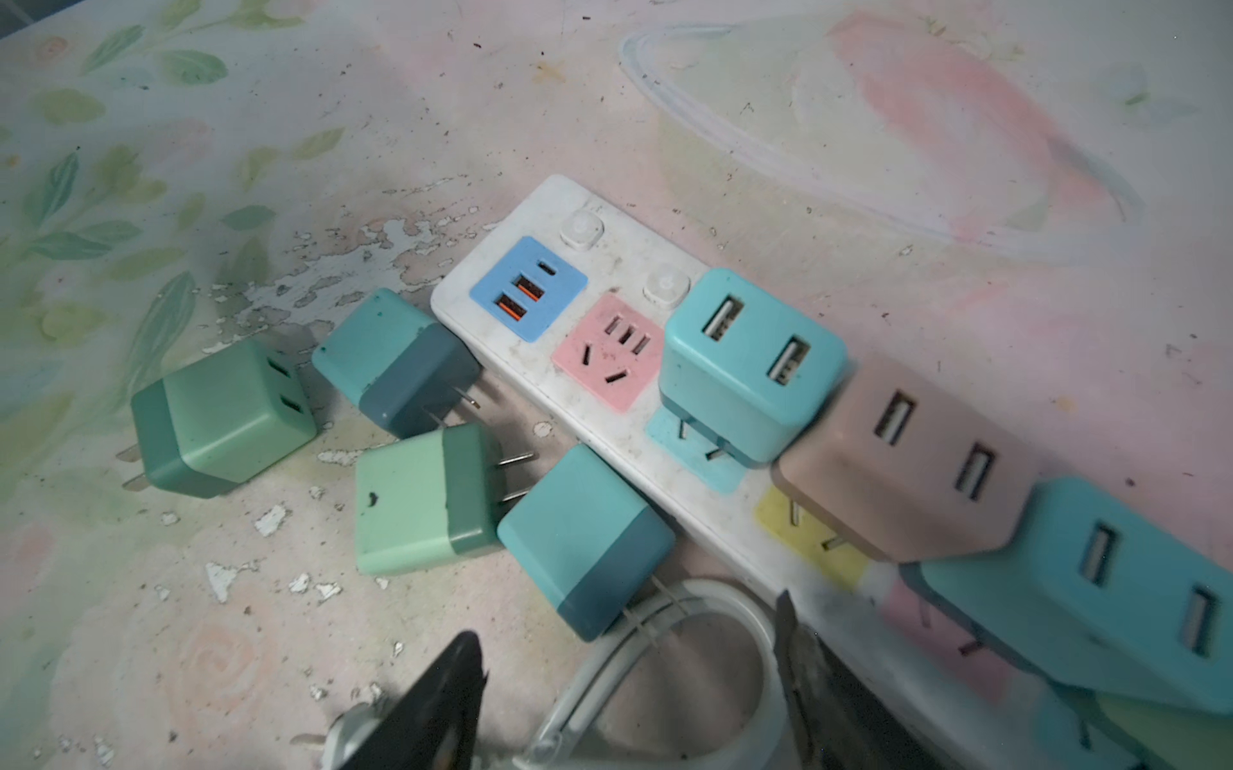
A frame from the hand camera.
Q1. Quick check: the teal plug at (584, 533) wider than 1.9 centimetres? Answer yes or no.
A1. yes

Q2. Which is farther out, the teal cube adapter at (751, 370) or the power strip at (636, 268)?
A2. the power strip

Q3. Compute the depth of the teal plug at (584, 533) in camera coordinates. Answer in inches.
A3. 5.4 inches

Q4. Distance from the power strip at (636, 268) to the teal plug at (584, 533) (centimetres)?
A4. 9.4 centimetres

